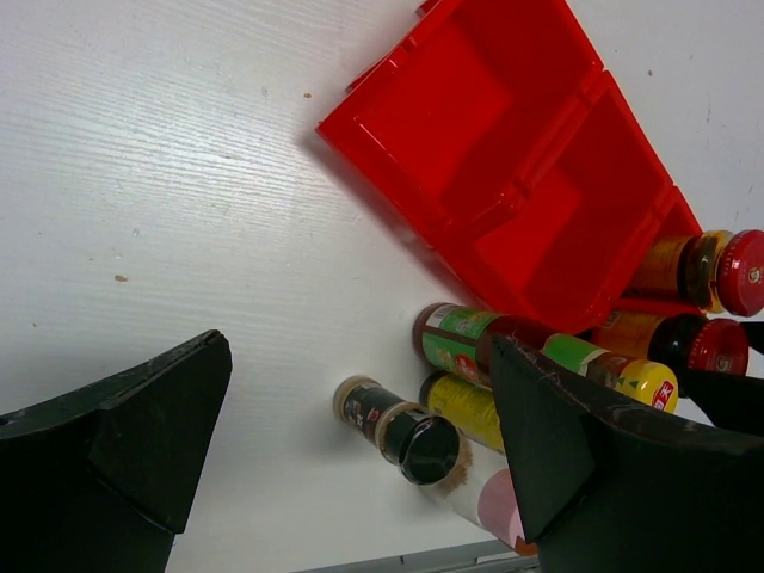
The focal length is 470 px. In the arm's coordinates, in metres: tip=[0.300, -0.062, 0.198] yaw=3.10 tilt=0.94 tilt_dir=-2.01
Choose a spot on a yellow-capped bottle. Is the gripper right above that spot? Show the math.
Yellow-capped bottle: pixel (460, 342)
Where the gripper would land: (235, 304)
Error right in the picture ≈ 0.142 m
Error up in the picture ≈ -0.026 m
Picture right, in the arm's axes = (cos(yaw), sin(yaw)) = (cos(3.10), sin(3.10)) = (-0.999, 0.042)
Picture up, in the arm's axes = (-sin(yaw), cos(yaw)) = (-0.042, -0.999)
Move = error right * picture right + error up * picture up = 0.142 * (-0.999, 0.042) + (-0.026) * (-0.042, -0.999) = (-0.141, 0.032) m
Goal = tip + move = (0.300, -0.062) + (-0.141, 0.032) = (0.159, -0.030) m
Distance to move = sqrt((-0.141)^2 + 0.032^2) = 0.145 m
Lined up (within 0.02 m)? 0.145 >= 0.02, so no
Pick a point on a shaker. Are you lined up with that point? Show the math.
Shaker: pixel (388, 420)
Where the gripper would land: (235, 304)
Error right in the picture ≈ 0.077 m
Error up in the picture ≈ -0.069 m
Picture right, in the arm's axes = (cos(yaw), sin(yaw)) = (cos(3.10), sin(3.10)) = (-0.999, 0.042)
Picture up, in the arm's axes = (-sin(yaw), cos(yaw)) = (-0.042, -0.999)
Move = error right * picture right + error up * picture up = 0.077 * (-0.999, 0.042) + (-0.069) * (-0.042, -0.999) = (-0.074, 0.072) m
Goal = tip + move = (0.300, -0.062) + (-0.074, 0.072) = (0.226, 0.010) m
Distance to move = sqrt((-0.074)^2 + 0.072^2) = 0.103 m
Lined up (within 0.02 m)? 0.103 >= 0.02, so no
